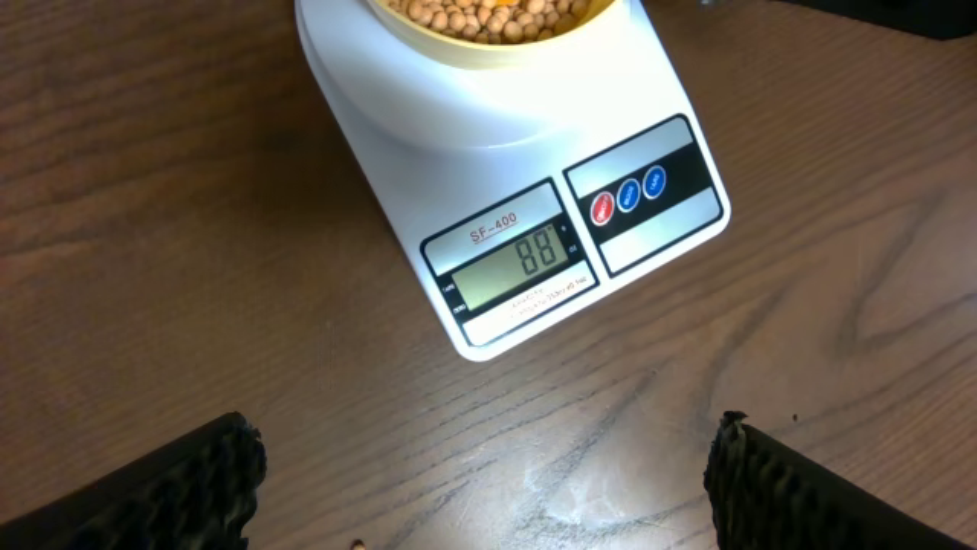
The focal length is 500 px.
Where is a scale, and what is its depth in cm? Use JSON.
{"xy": [538, 165], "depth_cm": 22.3}
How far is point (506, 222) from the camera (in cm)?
22.2
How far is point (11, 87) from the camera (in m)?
0.216
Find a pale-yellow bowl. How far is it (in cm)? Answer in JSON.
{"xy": [466, 54], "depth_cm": 17.1}
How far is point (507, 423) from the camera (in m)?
0.241
